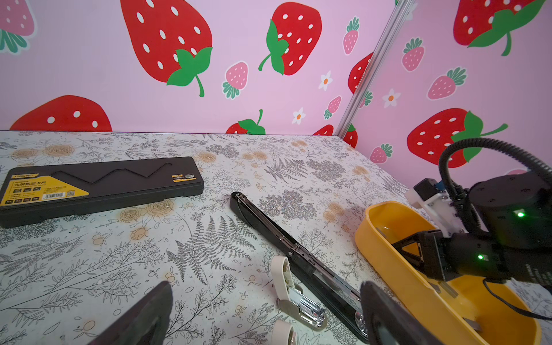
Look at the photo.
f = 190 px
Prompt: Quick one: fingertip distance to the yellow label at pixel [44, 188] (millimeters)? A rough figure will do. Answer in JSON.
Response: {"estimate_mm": 349}

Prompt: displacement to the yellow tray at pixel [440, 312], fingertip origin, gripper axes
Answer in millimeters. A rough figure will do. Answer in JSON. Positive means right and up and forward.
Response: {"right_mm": 233, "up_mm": -174, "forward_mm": 93}

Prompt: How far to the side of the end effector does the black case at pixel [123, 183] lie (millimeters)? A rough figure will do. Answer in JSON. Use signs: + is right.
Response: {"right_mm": -226}

